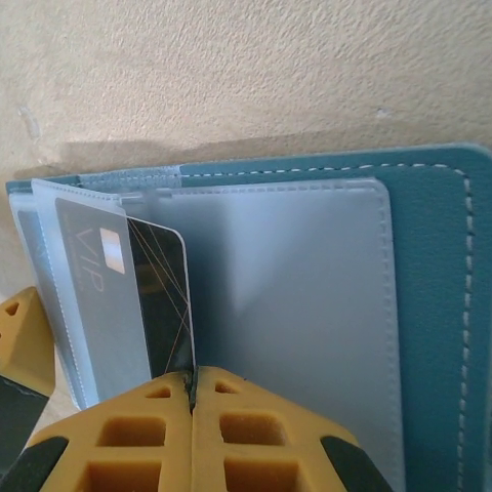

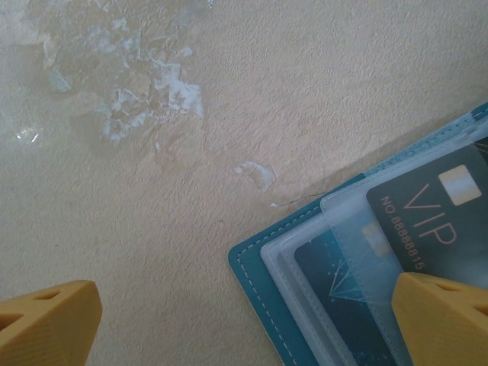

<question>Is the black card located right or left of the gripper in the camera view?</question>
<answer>Right.</answer>
